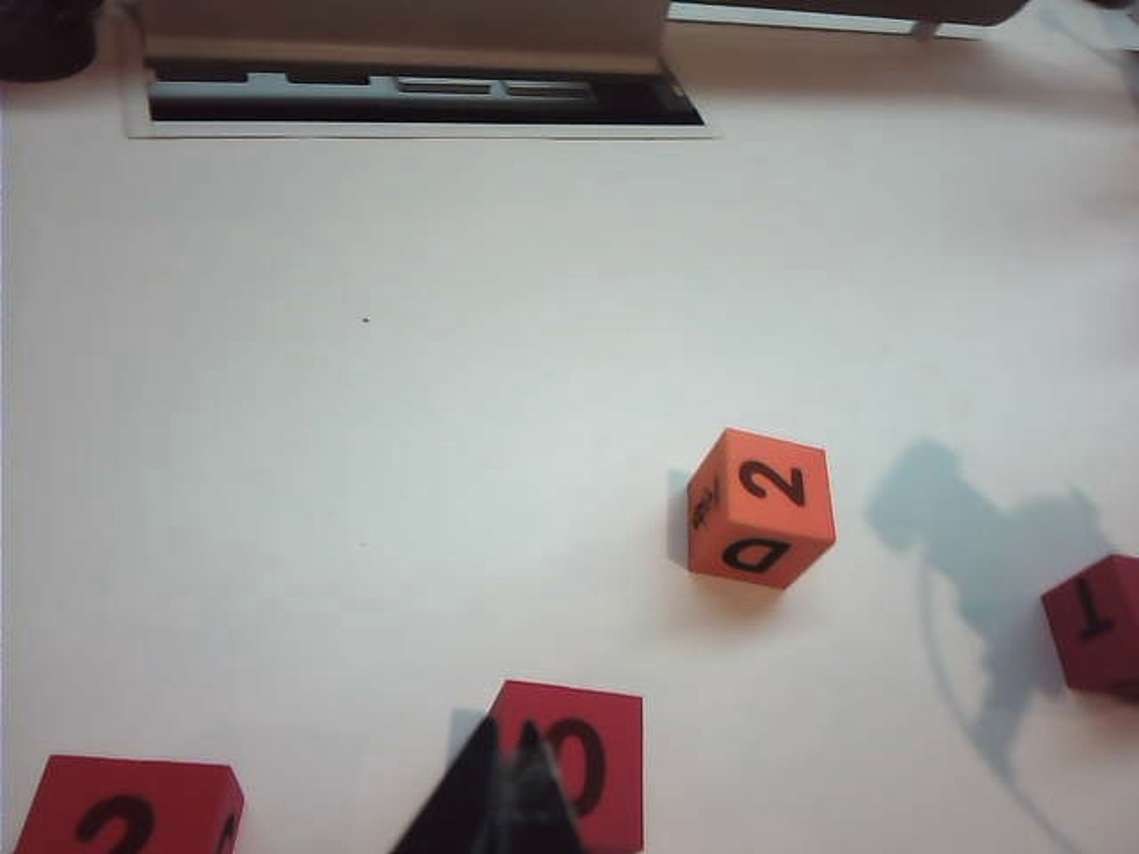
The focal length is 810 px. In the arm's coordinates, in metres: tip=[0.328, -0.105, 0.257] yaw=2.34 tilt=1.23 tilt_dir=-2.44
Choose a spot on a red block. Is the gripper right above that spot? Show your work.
Red block: pixel (96, 805)
Spot straight below the gripper: below the image
Gap right in the image ≈ -0.099 m
Gap up in the image ≈ 0.034 m
Image right, in the arm's axes = (cos(yaw), sin(yaw)) = (cos(2.34), sin(2.34)) = (-0.696, 0.718)
Image up, in the arm's axes = (-sin(yaw), cos(yaw)) = (-0.718, -0.696)
Move = gap right · image right + gap up · image up = -0.099 · (-0.696, 0.718) + 0.034 · (-0.718, -0.696) = (0.044, -0.095) m
Target = tip + move = (0.328, -0.105) + (0.044, -0.095) = (0.372, -0.200) m
Distance to move = √(0.044² + (-0.095)²) = 0.105 m
Lined up (within 0.02 m)? 0.105 ≥ 0.02, so no
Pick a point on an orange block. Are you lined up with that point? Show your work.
Orange block: pixel (760, 516)
Spot straight below the gripper: below the image
Gap right in the image ≈ 0.119 m
Gap up in the image ≈ 0.169 m
Image right, in the arm's axes = (cos(yaw), sin(yaw)) = (cos(2.34), sin(2.34)) = (-0.696, 0.718)
Image up, in the arm's axes = (-sin(yaw), cos(yaw)) = (-0.718, -0.696)
Move = gap right · image right + gap up · image up = 0.119 · (-0.696, 0.718) + 0.169 · (-0.718, -0.696) = (-0.204, -0.032) m
Target = tip + move = (0.328, -0.105) + (-0.204, -0.032) = (0.124, -0.137) m
Distance to move = √((-0.204)² + (-0.032)²) = 0.206 m
Lined up (within 0.02 m)? 0.206 ≥ 0.02, so no
